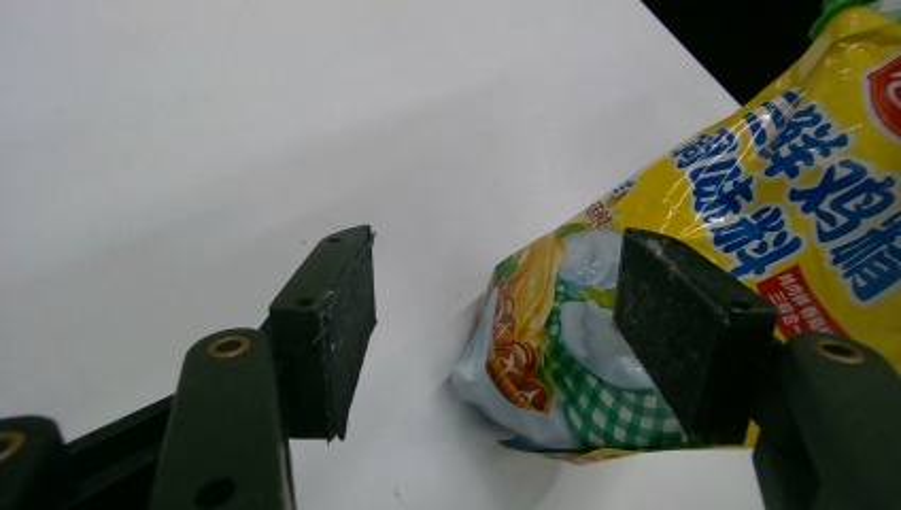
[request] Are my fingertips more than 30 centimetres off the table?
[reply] No
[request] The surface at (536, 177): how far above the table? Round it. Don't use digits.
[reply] Zero centimetres
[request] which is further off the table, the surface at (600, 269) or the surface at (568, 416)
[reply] The surface at (600, 269)
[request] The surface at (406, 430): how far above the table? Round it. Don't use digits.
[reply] Zero centimetres
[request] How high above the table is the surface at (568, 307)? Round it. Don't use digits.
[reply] Seven centimetres
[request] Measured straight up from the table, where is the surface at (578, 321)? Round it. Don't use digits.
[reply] Seven centimetres
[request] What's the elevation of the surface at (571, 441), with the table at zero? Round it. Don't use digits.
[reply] Five centimetres
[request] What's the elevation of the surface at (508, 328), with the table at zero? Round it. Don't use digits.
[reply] Four centimetres
